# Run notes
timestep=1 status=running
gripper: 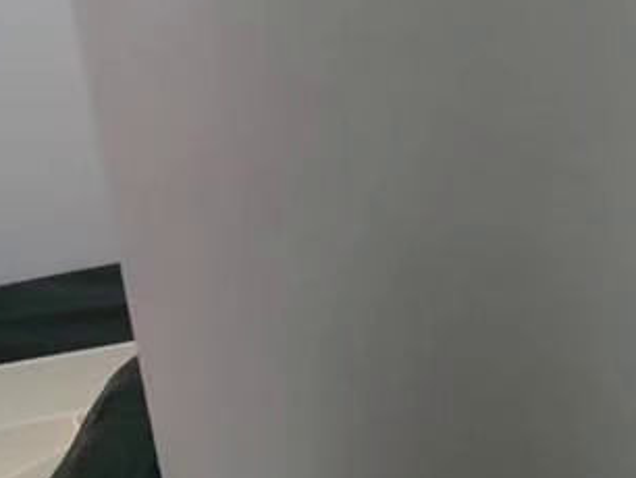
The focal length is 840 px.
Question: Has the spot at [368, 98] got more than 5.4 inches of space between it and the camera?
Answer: No

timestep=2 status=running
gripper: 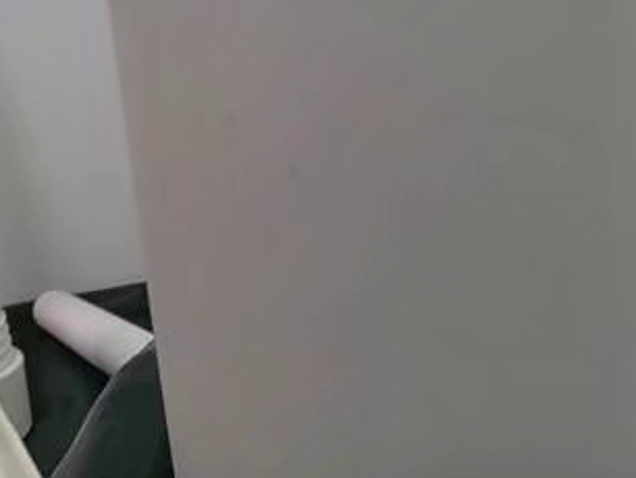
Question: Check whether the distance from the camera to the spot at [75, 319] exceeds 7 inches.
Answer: Yes

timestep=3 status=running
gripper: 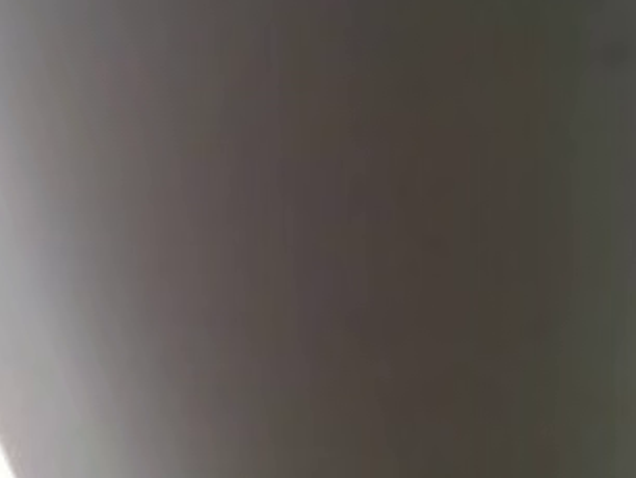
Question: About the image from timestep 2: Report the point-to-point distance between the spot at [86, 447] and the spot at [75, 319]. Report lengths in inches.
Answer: 16 inches

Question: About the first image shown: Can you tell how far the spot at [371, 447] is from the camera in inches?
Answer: 2 inches

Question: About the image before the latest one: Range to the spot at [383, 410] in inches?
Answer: 2 inches

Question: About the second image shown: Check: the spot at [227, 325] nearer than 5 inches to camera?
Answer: Yes

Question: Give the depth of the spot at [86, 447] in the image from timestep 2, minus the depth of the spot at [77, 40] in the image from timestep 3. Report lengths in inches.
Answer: 1 inch

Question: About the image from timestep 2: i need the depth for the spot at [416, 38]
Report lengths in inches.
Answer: 2 inches

